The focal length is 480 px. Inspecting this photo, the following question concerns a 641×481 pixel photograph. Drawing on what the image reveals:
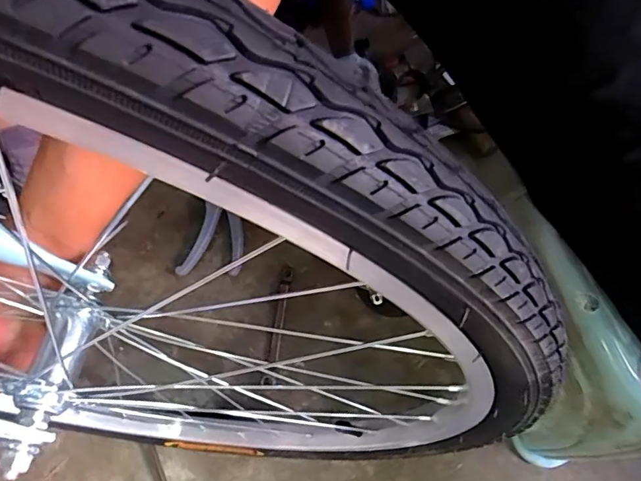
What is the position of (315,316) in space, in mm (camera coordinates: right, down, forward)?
(-5, 91, 577)

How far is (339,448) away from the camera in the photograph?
0.448 meters

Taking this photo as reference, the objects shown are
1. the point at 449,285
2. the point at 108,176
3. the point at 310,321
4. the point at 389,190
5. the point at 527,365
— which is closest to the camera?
the point at 389,190

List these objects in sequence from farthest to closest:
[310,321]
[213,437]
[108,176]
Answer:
[310,321], [213,437], [108,176]

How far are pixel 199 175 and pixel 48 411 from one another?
0.252 meters

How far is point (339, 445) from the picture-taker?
0.443 meters

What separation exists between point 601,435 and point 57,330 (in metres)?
0.403

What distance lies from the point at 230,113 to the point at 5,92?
0.044 m

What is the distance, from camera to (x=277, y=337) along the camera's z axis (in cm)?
57.0

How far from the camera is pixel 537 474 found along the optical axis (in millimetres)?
514

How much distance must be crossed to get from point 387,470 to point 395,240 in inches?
18.76

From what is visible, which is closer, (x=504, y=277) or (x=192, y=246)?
(x=504, y=277)

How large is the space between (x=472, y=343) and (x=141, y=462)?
504mm

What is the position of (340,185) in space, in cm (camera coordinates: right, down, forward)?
(0.4, -1.1, 10.1)

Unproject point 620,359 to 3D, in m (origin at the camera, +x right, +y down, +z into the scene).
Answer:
(0.220, 0.087, 0.342)

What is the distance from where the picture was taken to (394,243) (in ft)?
0.377

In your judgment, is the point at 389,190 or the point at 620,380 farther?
the point at 620,380

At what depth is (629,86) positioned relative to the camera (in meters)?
0.282

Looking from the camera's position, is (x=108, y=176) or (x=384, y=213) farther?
(x=108, y=176)

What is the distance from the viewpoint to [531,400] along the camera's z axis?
0.692 feet

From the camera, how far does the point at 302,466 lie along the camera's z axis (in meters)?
0.539

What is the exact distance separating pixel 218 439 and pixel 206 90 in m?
0.497

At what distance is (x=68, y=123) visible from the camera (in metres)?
0.101
